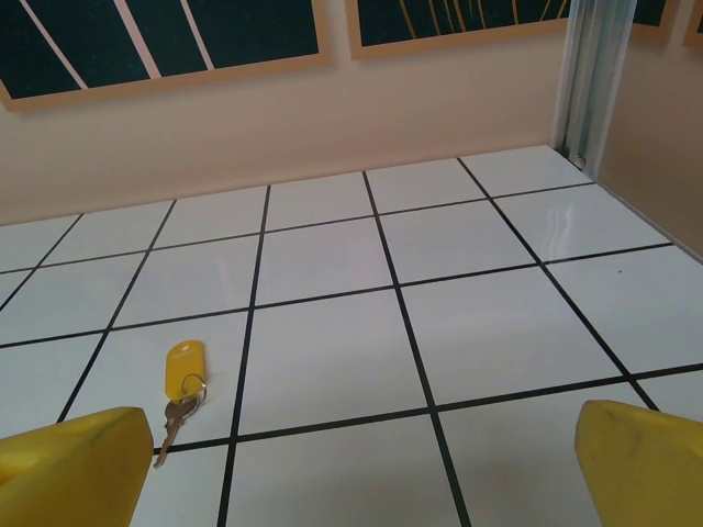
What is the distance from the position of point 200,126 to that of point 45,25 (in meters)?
0.155

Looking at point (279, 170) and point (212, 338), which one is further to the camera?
point (279, 170)

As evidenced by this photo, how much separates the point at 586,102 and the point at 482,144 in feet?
0.364

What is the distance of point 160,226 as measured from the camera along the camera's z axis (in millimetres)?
409

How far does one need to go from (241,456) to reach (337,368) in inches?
2.64

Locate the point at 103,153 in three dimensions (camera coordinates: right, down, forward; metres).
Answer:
(-0.267, -0.124, 0.464)

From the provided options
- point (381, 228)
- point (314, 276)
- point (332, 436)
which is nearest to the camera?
point (332, 436)

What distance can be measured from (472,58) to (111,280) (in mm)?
402

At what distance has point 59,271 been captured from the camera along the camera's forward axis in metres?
0.365

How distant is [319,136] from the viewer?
477mm

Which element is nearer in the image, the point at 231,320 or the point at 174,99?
the point at 231,320

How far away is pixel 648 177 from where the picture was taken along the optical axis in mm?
399

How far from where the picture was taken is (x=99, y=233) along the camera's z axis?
413 mm

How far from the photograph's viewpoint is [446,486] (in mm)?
183

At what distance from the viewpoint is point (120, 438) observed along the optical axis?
84 mm

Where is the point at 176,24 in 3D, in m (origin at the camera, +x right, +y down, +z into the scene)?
(-0.165, -0.230, 0.406)

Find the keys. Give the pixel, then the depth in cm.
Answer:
(179,390), 24.2 cm

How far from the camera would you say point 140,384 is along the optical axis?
0.250 m
